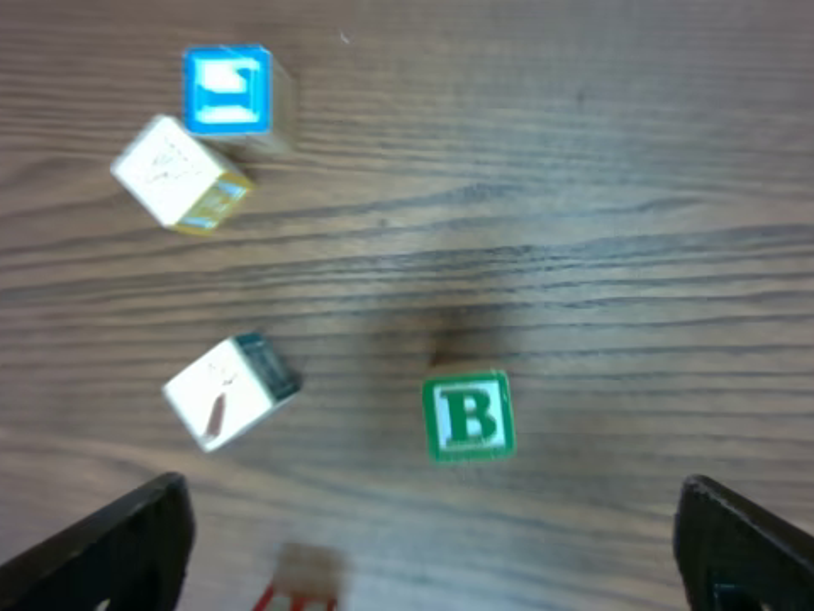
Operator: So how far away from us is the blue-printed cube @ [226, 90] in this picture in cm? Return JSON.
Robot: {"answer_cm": 19.2}
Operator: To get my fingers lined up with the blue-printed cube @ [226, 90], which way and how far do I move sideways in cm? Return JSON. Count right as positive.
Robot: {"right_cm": -7.3}
